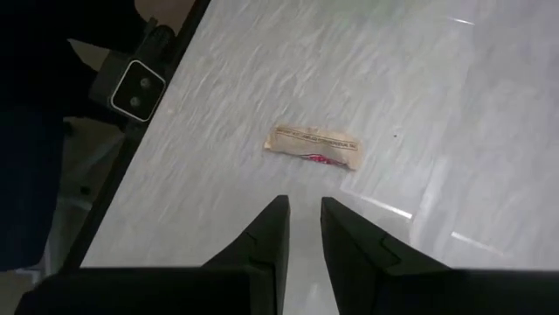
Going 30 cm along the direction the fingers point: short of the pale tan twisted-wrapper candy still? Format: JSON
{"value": false}
